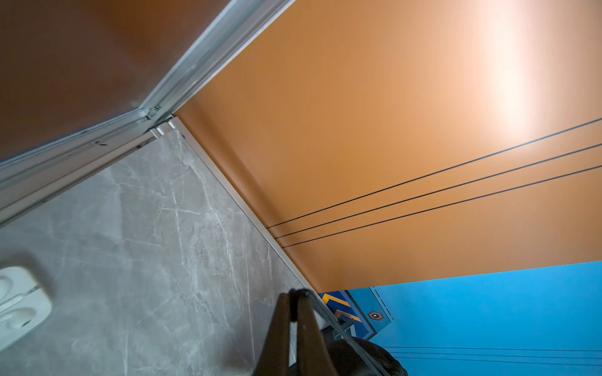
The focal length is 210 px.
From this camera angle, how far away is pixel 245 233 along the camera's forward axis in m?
0.46

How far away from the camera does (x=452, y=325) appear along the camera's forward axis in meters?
0.58

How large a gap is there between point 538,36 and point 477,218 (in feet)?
0.89

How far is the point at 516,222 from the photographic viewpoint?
0.38 meters

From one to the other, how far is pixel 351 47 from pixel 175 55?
0.814 feet

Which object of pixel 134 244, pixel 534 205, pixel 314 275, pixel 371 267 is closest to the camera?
pixel 134 244

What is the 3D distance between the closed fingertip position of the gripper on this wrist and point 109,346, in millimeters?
277

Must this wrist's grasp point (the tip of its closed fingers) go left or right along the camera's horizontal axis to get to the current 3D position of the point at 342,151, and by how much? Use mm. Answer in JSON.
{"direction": "right", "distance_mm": 87}

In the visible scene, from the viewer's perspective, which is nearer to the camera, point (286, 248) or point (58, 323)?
point (58, 323)

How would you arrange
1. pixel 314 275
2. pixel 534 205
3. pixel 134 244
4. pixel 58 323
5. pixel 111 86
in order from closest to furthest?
pixel 58 323 < pixel 111 86 < pixel 134 244 < pixel 534 205 < pixel 314 275

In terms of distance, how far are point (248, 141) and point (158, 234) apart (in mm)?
215

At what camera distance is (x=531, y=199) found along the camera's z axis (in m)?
0.35

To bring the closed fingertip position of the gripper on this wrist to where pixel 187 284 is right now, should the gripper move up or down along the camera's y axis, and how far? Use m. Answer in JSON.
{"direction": "down", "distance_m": 0.094}

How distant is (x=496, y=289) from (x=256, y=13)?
696mm

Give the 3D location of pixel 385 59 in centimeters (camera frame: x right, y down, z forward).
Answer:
(12.8, -16.4, 29.4)

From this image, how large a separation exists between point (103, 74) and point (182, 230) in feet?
0.71

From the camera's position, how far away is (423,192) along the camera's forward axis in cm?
38.9

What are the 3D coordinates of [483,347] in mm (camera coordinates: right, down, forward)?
(545, 439, 605)

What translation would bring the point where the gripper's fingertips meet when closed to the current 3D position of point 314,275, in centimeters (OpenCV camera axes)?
(5.7, 19.8, 52.0)

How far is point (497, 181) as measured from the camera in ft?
1.14

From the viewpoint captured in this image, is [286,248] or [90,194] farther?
[286,248]

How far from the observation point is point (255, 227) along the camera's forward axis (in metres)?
0.49

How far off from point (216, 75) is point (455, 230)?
1.720 feet

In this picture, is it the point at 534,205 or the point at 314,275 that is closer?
the point at 534,205

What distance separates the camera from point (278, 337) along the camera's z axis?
6.7 cm

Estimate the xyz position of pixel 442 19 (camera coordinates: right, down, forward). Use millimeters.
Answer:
(182, -190, 258)

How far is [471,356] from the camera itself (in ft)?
2.10
